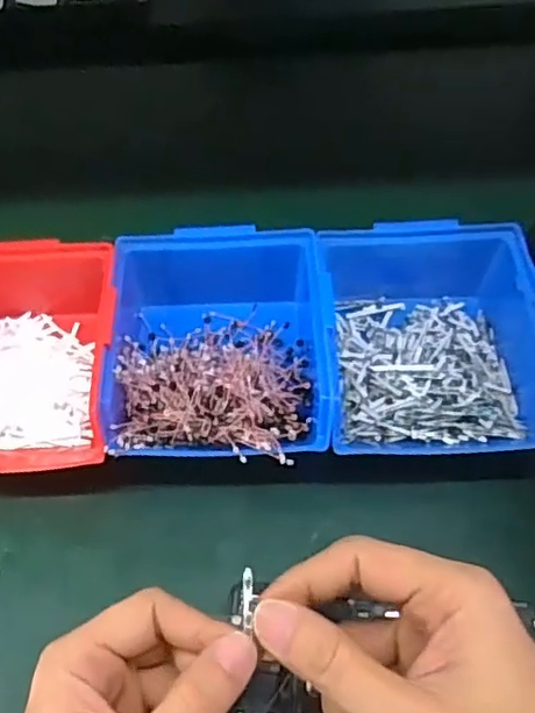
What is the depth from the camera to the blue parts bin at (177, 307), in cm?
41.6
